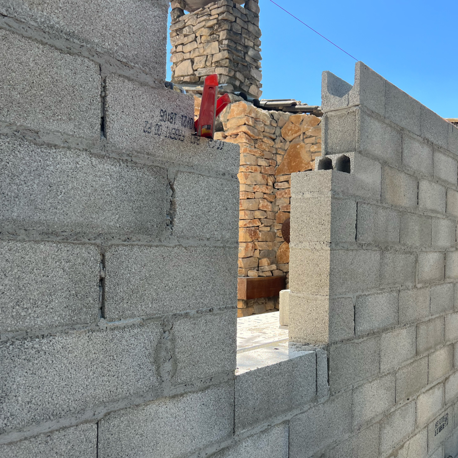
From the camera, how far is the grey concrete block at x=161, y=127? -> 1.96 m
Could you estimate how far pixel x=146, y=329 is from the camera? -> 1.92 m
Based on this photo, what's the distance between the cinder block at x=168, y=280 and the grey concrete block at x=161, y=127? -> 0.46 m
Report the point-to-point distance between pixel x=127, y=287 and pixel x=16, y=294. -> 0.32 m
